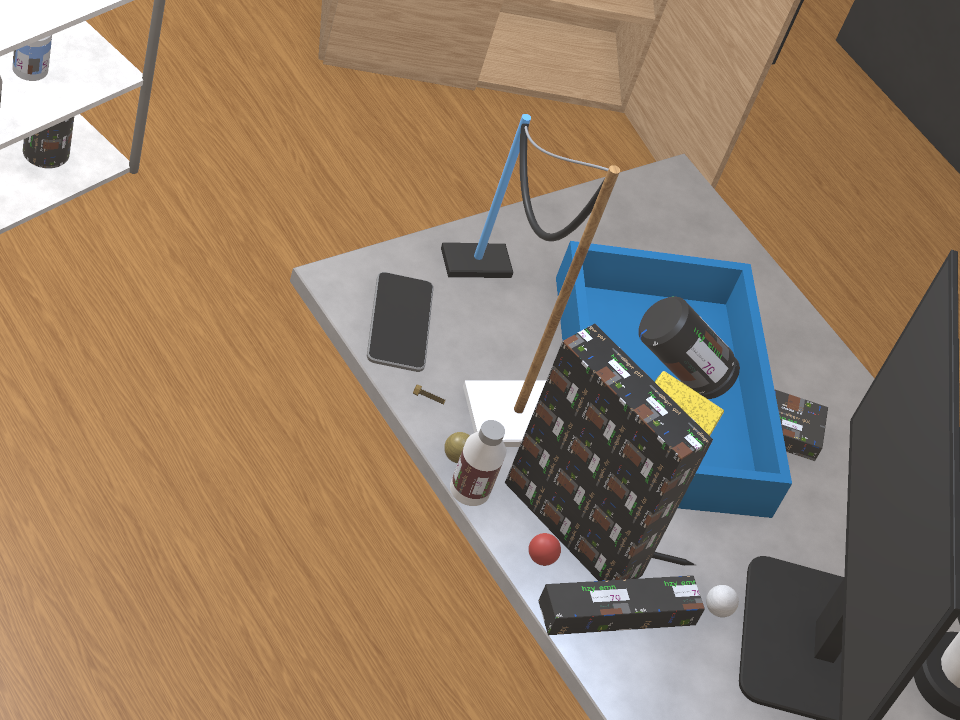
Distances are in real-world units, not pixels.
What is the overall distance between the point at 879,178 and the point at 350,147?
3.604ft

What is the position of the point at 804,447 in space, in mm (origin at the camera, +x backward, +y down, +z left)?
(-2724, 116, -430)

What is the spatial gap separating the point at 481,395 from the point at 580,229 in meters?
0.380

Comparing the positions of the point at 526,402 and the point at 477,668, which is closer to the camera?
the point at 526,402

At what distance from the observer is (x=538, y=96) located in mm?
4079

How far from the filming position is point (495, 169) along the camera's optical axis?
12.851ft

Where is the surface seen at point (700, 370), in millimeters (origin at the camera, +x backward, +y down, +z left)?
(-2691, 14, -289)

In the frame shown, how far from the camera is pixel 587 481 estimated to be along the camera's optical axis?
2.458 metres

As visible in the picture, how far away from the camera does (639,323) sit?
2.824 metres

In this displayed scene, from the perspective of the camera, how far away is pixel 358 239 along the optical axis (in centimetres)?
371.1

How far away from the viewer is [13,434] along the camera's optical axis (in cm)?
325.3

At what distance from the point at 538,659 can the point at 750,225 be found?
1.147m

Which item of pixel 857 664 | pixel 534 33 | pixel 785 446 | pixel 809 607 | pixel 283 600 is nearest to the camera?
pixel 857 664

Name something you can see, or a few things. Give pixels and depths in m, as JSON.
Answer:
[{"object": "box", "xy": [801, 425], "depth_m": 2.734}]

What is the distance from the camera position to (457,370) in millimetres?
2693

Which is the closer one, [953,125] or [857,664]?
[857,664]

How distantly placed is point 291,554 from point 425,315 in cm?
65.8

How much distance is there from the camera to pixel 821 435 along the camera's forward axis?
2.731 metres
